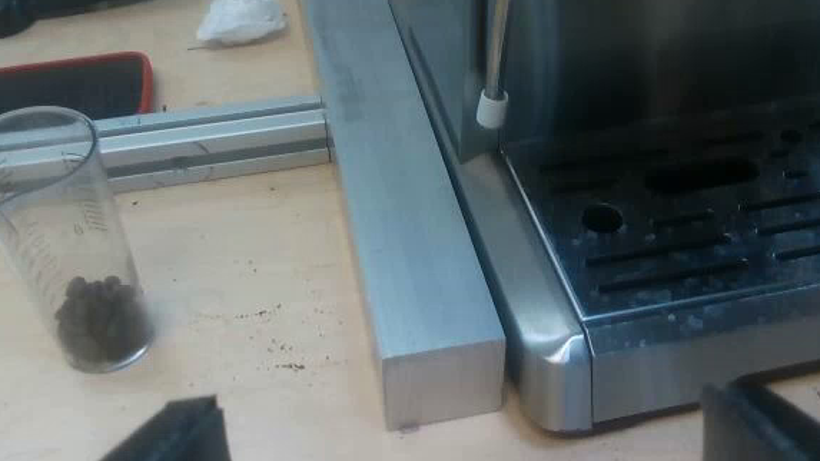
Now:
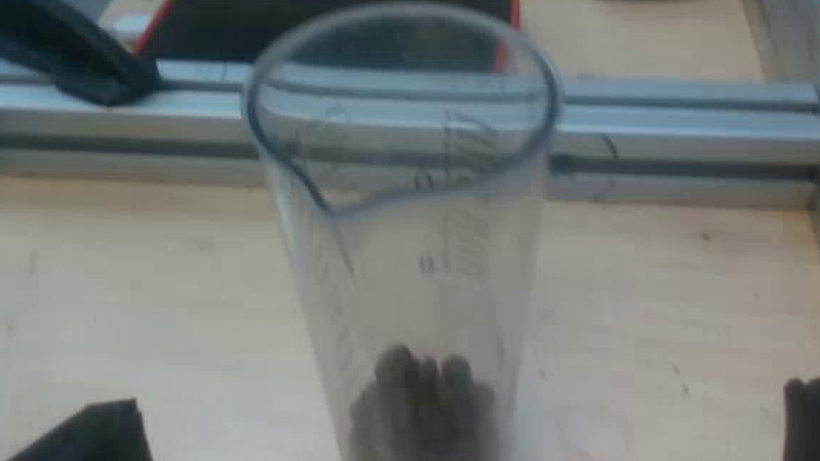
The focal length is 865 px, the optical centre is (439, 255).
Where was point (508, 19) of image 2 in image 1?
[141, 75]
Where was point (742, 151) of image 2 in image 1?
[279, 136]
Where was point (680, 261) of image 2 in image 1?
[256, 205]
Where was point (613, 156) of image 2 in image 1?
[207, 153]
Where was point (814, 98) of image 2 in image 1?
[318, 99]
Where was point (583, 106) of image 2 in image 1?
[184, 125]
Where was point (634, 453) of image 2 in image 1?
[226, 307]
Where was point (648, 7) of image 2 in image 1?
[243, 51]
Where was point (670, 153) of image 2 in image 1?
[239, 144]
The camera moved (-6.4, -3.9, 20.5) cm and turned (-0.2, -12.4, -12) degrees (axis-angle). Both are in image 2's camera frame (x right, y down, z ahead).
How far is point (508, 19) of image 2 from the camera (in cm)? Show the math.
Match in image 1: (141, 75)
Lens distortion: small
Corrected for the turn = (141, 75) rotated by (0.2, 12.4, 12) degrees = (379, 43)
Parallax in x = 379 - 508 = -129 px
Pixels from centre = 379 - 439 = -60 px
Depth = (focal length * move right - pixels from centre * move ahead) / parallax = (865 * (-6.4) - (-60) * 20.5) / (-129) = (-5536 - (-1230)) / (-129) = -4306 / (-129) = 33.4 cm
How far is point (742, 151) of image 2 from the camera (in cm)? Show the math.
Match in image 1: (279, 136)
Lens distortion: small
Corrected for the turn = (279, 136) rotated by (0.2, 12.4, 12) degrees = (495, 124)
Parallax in x = 495 - 742 = -247 px
Pixels from centre = 495 - 439 = 56 px
Depth = (focal length * move right - pixels from centre * move ahead) / parallax = (865 * (-6.4) - 56 * 20.5) / (-247) = (-5536 - 1148) / (-247) = -6684 / (-247) = 27.1 cm
